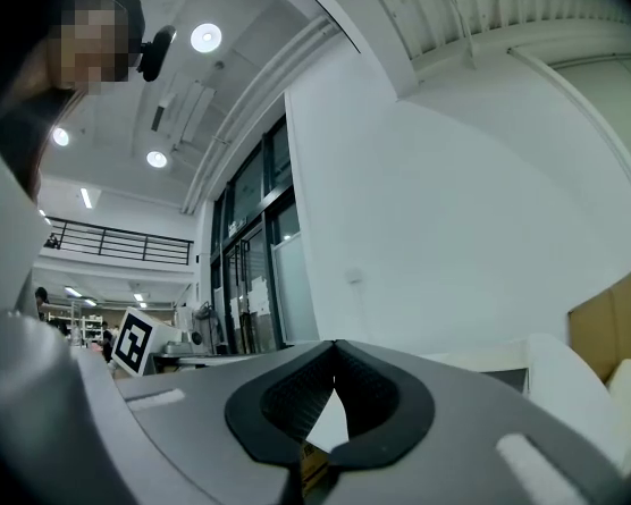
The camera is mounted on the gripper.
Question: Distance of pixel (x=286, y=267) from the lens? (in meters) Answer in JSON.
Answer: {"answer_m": 2.06}

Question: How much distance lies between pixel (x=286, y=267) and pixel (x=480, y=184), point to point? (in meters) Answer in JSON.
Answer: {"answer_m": 1.95}

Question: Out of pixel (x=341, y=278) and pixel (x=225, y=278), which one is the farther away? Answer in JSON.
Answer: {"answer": "pixel (x=225, y=278)"}

